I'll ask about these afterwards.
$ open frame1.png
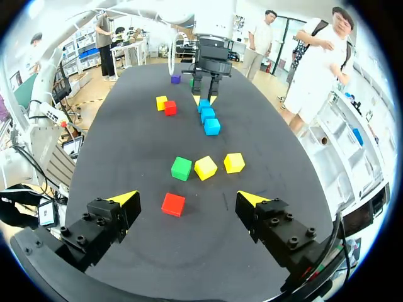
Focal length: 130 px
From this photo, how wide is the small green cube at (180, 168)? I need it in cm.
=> About 3.3 cm across.
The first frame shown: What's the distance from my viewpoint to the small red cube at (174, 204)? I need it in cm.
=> 19.0 cm or so.
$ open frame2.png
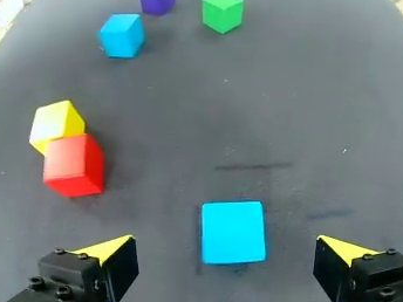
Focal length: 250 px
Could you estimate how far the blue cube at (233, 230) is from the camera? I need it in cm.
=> Close to 11.6 cm.
